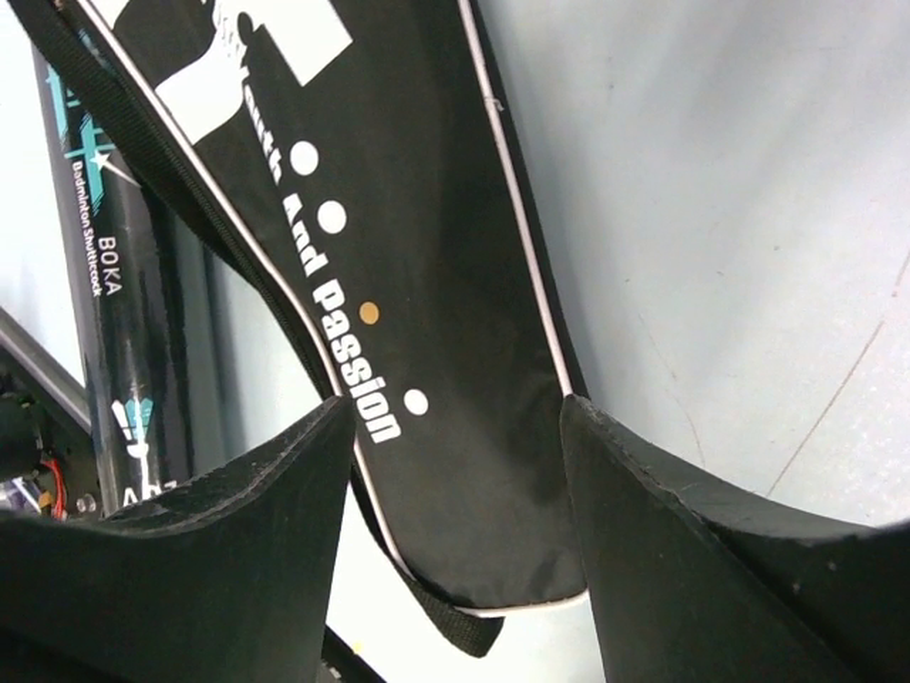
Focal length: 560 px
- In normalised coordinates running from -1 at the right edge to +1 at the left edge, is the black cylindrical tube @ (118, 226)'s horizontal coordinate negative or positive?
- Positive
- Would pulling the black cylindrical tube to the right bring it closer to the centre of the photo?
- Yes
